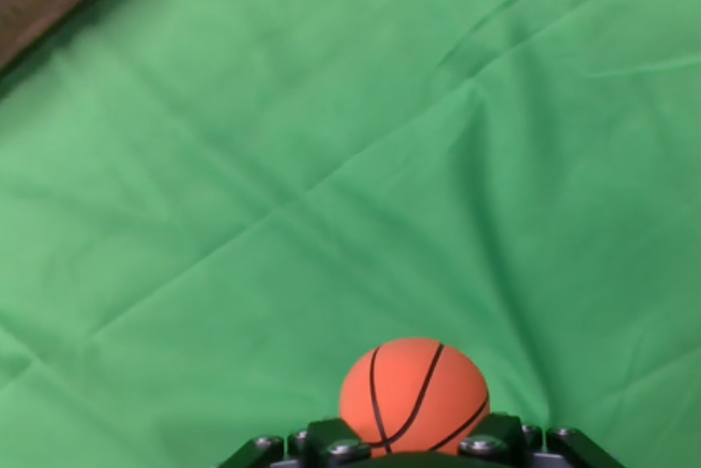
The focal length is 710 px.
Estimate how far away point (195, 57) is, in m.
0.386
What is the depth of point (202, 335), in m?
0.396
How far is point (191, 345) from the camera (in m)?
0.397
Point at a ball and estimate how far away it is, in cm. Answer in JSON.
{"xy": [413, 389], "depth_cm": 15.7}
